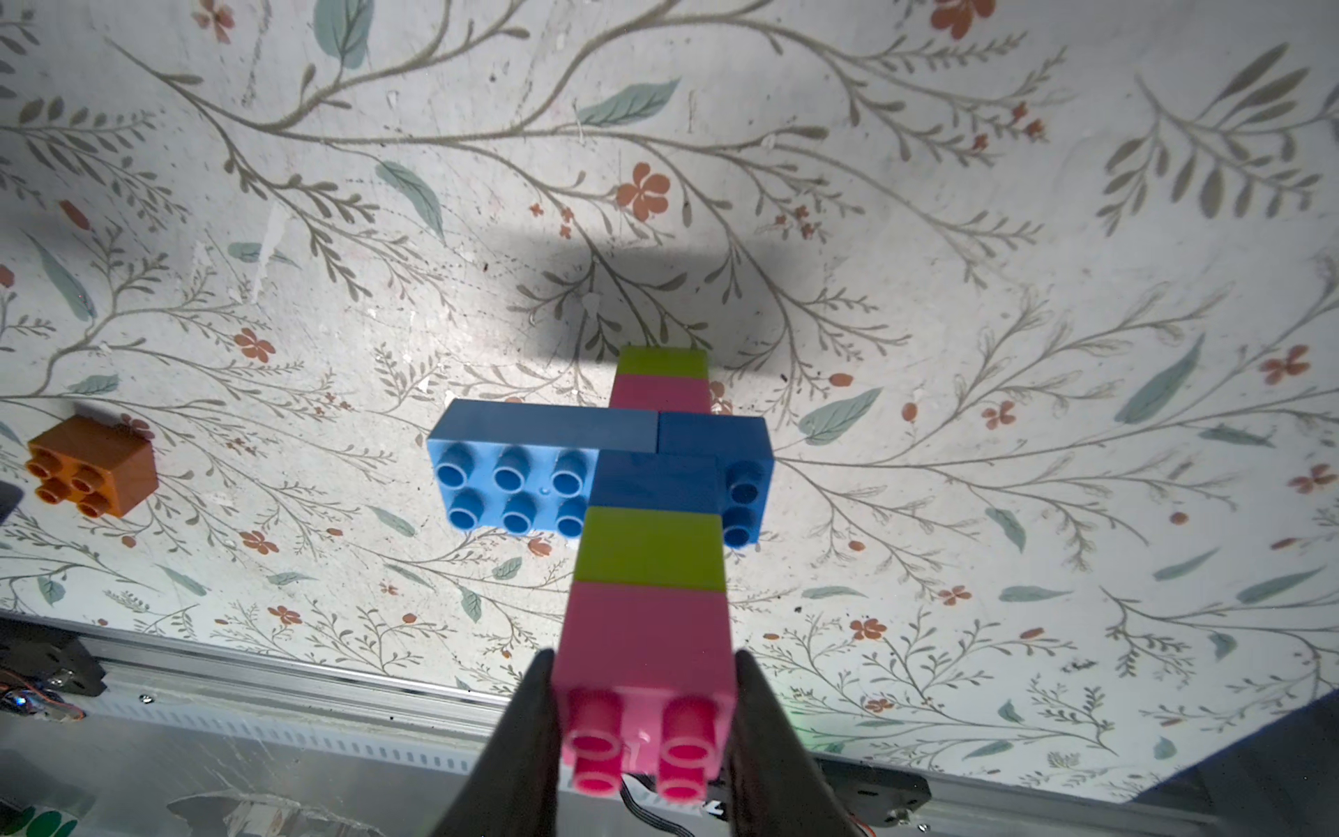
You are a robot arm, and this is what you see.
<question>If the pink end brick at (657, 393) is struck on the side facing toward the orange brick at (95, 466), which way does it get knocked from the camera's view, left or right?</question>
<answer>Right</answer>
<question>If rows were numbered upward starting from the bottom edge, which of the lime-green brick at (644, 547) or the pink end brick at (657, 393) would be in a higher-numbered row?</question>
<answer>The pink end brick</answer>
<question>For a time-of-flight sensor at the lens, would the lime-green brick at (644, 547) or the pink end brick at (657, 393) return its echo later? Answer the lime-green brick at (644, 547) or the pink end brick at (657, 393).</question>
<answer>The pink end brick</answer>
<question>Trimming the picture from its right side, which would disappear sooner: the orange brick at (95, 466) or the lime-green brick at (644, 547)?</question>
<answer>The lime-green brick</answer>
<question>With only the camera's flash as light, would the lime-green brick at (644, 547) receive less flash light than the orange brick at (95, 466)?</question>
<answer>No</answer>
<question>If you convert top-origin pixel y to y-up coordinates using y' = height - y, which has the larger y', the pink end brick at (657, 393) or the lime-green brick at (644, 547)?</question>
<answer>The pink end brick</answer>
